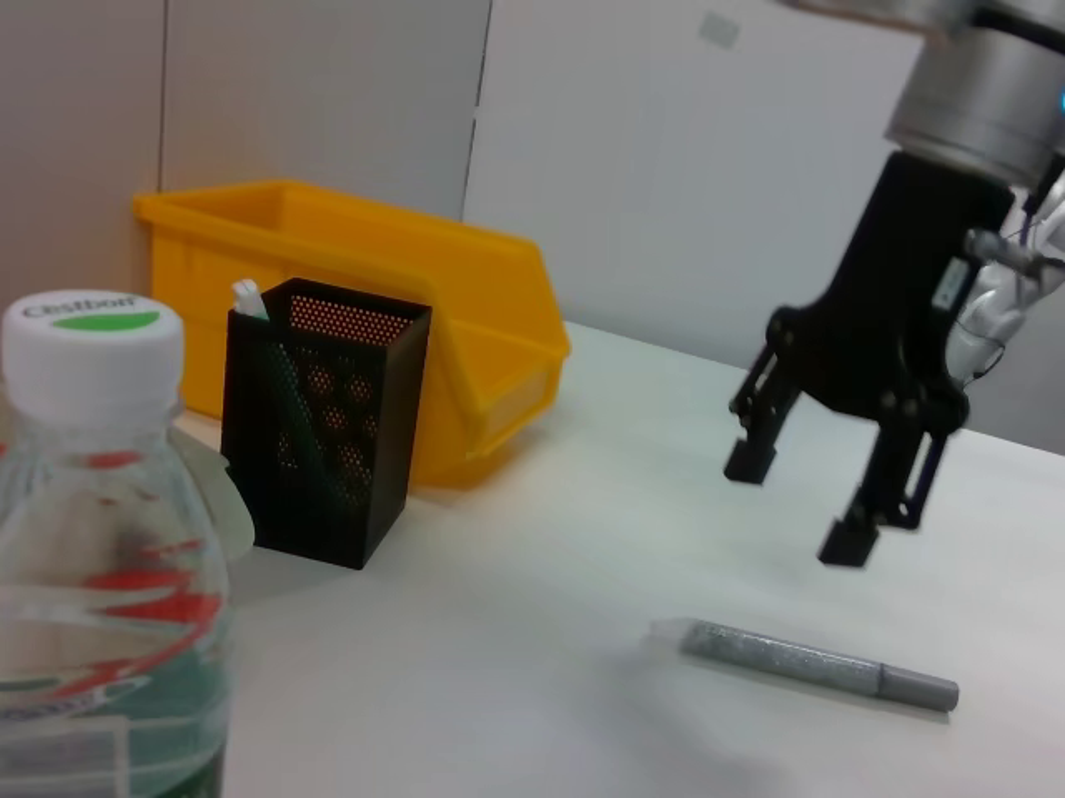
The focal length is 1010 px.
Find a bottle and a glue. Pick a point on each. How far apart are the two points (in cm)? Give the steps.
Bottle: at (100, 547), depth ≈ 19.4 cm
Glue: at (814, 667), depth ≈ 43.6 cm
Difference in the image plane ≈ 22.2 cm
Depth difference = 43.6 - 19.4 = 24.2 cm
Total distance = sqrt(difference in the image plane^2 + depth difference^2) = sqrt(22.2^2 + 24.2^2) = 32.8 cm
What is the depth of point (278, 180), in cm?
65.8
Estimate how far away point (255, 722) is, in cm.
35.9
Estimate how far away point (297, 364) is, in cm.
43.3
